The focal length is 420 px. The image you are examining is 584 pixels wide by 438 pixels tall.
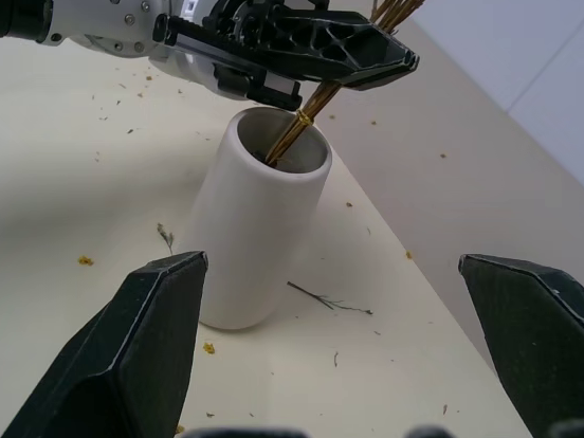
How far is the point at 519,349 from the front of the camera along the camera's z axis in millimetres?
78

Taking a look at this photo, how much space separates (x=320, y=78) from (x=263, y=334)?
0.189 metres

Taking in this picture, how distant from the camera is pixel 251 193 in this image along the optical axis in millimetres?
210

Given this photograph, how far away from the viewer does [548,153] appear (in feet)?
2.001

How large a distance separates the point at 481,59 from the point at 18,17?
66.4cm

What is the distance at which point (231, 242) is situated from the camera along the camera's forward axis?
0.776 ft

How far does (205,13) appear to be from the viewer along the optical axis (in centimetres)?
23.0

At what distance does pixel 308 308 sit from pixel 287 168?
138mm

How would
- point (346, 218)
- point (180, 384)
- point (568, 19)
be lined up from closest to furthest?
point (180, 384) < point (346, 218) < point (568, 19)

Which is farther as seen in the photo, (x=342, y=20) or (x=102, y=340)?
(x=342, y=20)

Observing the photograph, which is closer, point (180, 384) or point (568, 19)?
point (180, 384)

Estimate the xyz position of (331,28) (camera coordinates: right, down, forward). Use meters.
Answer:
(0.018, -0.085, 0.186)

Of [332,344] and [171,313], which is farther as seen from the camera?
[332,344]

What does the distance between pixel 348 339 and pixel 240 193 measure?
0.176 metres

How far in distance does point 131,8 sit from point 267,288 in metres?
0.177

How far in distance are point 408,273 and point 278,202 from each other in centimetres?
23.2

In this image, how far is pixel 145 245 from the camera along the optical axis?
316mm

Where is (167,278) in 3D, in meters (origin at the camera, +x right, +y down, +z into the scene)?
(-0.023, 0.011, 0.078)

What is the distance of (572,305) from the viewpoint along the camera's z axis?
0.067m

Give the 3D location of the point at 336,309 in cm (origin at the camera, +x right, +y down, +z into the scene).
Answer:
(3.8, 7.5, 34.5)

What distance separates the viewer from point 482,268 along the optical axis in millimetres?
92

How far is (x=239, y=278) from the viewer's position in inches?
10.05

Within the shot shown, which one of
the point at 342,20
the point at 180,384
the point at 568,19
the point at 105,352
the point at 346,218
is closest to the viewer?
the point at 105,352
